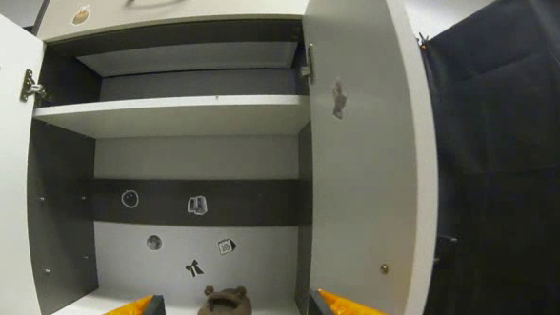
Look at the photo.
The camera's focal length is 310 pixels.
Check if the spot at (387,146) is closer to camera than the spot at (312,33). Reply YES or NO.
YES.
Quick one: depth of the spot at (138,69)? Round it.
Its depth is about 63 cm.
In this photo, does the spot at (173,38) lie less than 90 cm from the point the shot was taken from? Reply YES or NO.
YES.
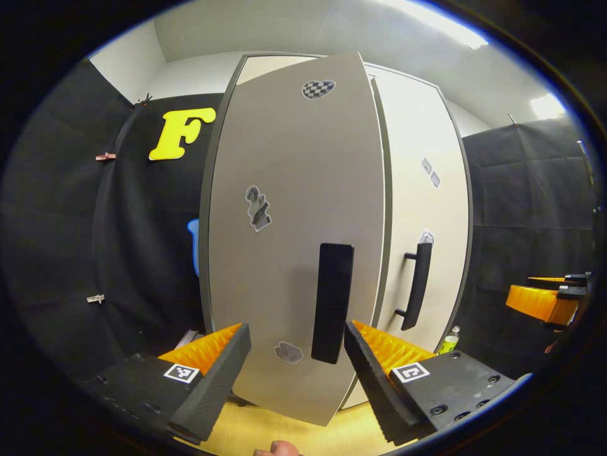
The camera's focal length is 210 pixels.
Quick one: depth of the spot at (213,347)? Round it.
Its depth is about 10 cm.
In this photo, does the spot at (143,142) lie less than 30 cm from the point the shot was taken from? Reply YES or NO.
NO.
